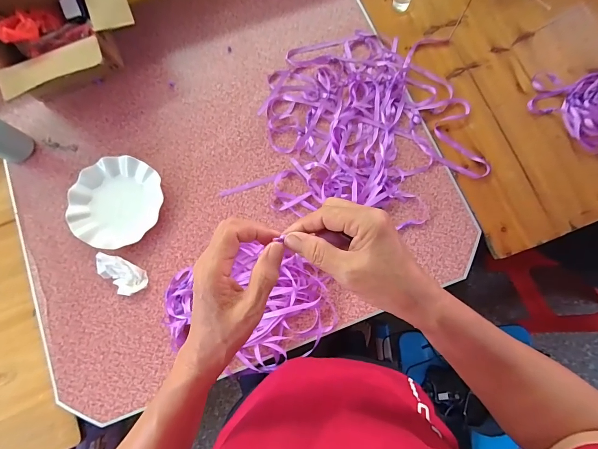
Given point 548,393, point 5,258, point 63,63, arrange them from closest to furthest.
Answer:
point 548,393 < point 63,63 < point 5,258

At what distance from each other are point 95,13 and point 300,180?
50.3 centimetres

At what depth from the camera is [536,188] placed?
25.28 inches

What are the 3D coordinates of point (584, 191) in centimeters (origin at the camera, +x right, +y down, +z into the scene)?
(55.8, -6.3, 62.2)

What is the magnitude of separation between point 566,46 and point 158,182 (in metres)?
0.915

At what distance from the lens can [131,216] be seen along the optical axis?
0.643 m

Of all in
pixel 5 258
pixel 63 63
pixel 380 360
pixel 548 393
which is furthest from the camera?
pixel 380 360

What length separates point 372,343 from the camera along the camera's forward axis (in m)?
1.234

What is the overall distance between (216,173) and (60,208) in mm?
322

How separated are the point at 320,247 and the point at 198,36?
0.683m

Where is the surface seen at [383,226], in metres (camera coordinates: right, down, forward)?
(0.068, 0.002, 0.257)

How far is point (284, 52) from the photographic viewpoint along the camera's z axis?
2.358 feet

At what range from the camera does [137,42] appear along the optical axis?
0.723 meters

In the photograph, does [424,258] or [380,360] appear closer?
[424,258]

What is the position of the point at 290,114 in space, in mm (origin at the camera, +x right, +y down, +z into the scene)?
(-17, -232, 683)

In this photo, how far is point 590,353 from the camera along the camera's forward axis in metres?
1.246

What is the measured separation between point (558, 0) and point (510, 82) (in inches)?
8.90

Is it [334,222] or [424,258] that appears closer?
[334,222]

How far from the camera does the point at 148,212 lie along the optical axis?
0.639 meters

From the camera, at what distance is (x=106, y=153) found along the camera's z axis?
0.687 meters

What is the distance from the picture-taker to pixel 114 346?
0.605 metres

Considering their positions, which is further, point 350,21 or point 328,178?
point 350,21

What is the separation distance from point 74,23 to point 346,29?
56.3 centimetres
